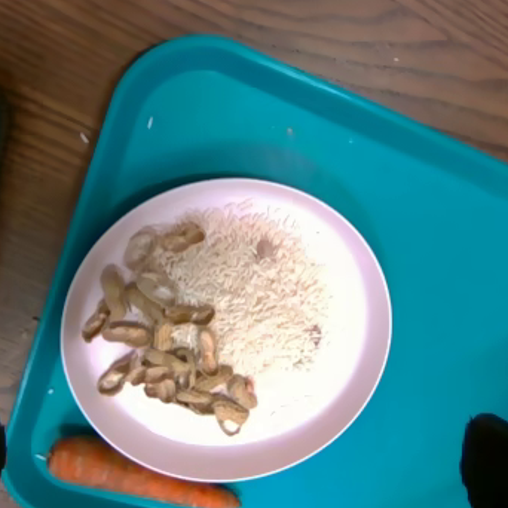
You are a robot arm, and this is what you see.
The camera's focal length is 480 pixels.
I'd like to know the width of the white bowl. Something like 184 mm.
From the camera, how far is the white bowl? Around 297 mm.
